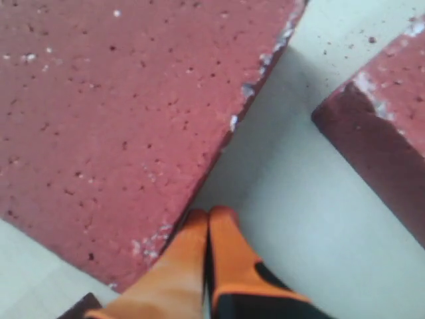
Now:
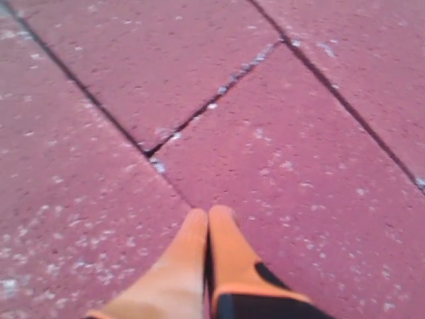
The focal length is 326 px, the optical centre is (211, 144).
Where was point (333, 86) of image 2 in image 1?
out of view
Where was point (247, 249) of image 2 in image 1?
on the gripper
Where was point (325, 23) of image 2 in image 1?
out of view
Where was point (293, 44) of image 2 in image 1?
out of view
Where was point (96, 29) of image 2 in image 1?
out of view
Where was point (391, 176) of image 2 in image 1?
out of view
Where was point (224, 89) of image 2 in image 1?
out of view
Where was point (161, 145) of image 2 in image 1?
out of view
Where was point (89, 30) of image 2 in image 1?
out of view
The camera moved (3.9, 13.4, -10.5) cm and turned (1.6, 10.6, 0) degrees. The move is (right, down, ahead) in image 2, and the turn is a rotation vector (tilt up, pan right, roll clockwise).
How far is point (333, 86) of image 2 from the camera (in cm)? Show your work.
In image 1: out of view, so can't triangulate
Depth by eye ≈ 21.1 cm
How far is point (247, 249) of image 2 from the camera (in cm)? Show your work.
In image 1: it moves with the camera, so can't triangulate
Depth by eye ≈ 8.8 cm
